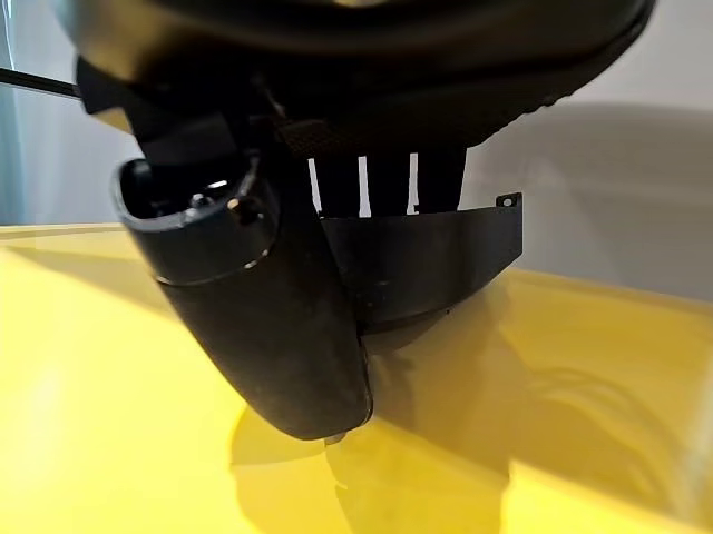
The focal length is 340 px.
How far is the surface at (445, 295) away from the surface at (622, 504) in metres? About 0.088 m, straight-line.
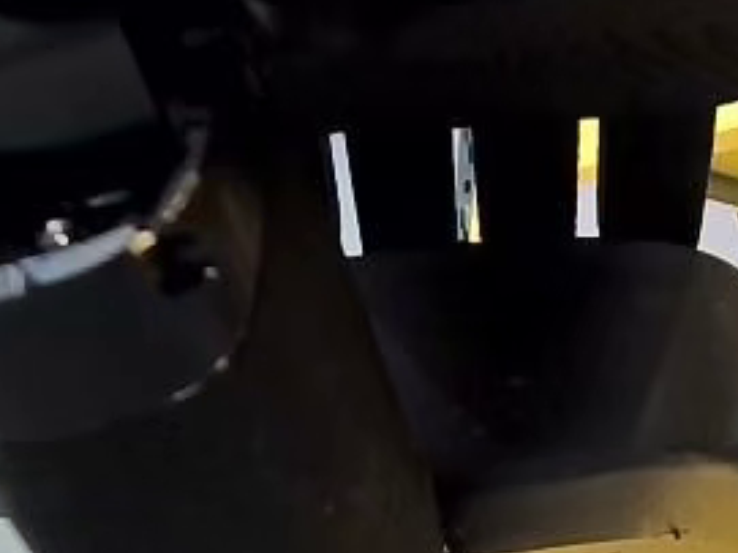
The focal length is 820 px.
How far is the surface at (69, 483) away from the surface at (641, 369) in metres? About 0.064 m, straight-line.
